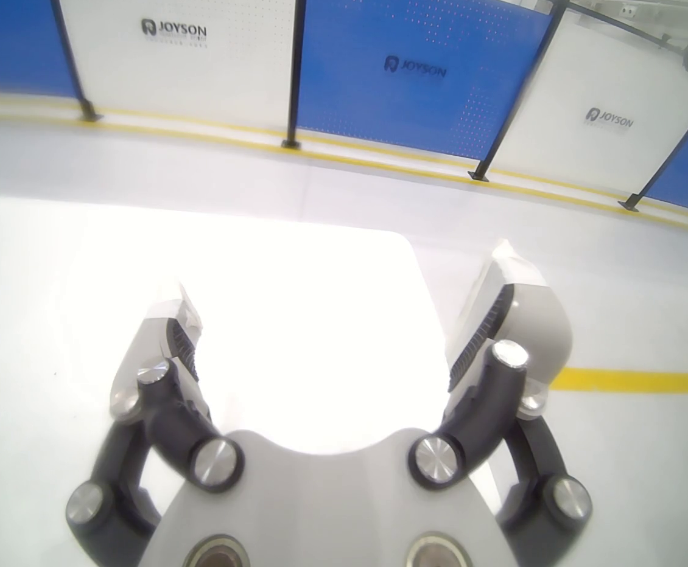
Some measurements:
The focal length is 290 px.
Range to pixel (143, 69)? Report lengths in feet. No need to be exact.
6 feet from the camera.
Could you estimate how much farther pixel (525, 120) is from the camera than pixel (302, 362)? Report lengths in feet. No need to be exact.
It's 5 feet farther away.
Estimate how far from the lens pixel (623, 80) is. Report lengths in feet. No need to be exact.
That's 5 feet.
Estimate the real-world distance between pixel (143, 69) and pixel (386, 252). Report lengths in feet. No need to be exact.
approx 7 feet
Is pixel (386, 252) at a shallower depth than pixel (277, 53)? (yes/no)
yes
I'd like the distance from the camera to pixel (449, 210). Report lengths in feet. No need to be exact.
Pixel (449, 210) sits about 6 feet away.
